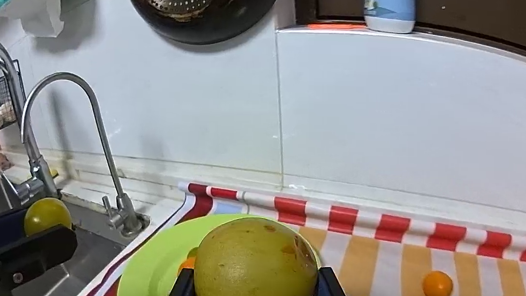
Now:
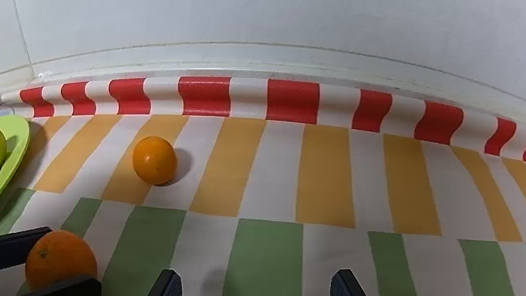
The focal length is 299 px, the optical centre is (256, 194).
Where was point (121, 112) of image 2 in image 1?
[377, 237]
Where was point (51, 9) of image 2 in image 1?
[326, 136]
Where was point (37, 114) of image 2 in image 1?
[282, 219]
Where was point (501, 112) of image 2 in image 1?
out of view
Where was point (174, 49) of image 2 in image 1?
[427, 198]
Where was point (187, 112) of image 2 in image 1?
[430, 247]
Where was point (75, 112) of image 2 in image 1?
[331, 228]
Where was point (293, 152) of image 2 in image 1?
[496, 279]
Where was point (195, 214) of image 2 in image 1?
out of view
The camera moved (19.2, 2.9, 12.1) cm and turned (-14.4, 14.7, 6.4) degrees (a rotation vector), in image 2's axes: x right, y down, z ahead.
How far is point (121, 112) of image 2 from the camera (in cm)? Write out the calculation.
In image 1: (377, 237)
Lens distortion: too large to triangulate
Depth by eye ≈ 26.4 cm
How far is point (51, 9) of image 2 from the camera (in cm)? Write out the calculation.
In image 1: (326, 136)
Lens distortion: too large to triangulate
Depth by eye ≈ 20.6 cm
